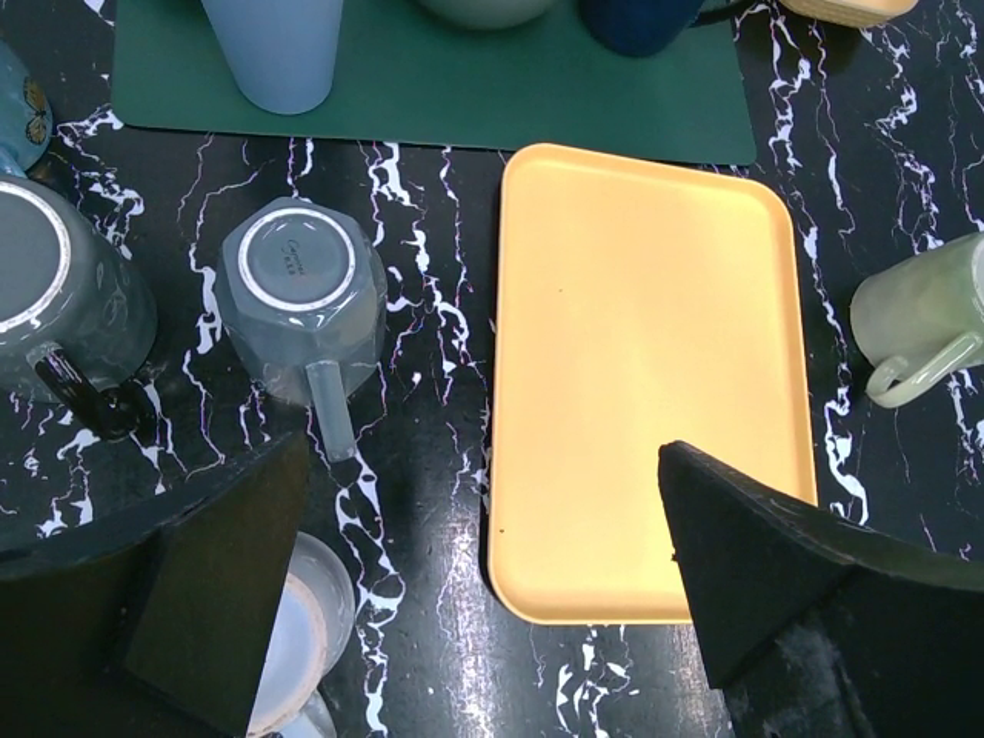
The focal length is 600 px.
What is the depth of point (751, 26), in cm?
49.6
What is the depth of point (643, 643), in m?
0.36
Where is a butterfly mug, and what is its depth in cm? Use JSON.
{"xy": [25, 114], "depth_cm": 32.0}
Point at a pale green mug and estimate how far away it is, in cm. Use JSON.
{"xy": [917, 314], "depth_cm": 39.7}
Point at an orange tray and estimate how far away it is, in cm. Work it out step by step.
Location: (651, 331)
Endpoints: (649, 622), (663, 165)
Span in the image = √((663 − 649)² + (622 − 165)²) = 457 px
True span ≈ 30.9 cm
Depth = focal length × true span ÷ span in the image = 600 × 30.9 ÷ 457 = 40.6 cm
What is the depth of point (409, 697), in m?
0.32
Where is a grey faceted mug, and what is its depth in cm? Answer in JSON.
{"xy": [299, 277], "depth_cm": 24.8}
